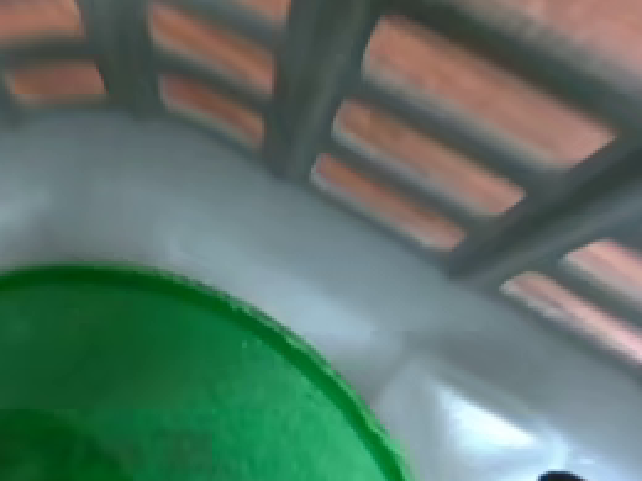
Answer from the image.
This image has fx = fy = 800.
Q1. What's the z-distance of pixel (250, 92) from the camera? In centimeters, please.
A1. Approximately 12.9 centimeters.

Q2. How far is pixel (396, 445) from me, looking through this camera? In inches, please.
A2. Approximately 6.2 inches.

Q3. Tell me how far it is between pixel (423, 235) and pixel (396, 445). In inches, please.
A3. Approximately 1.6 inches.

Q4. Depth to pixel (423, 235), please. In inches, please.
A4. Approximately 5.6 inches.

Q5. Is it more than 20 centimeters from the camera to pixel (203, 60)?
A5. No.

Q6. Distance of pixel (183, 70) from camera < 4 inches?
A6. No.

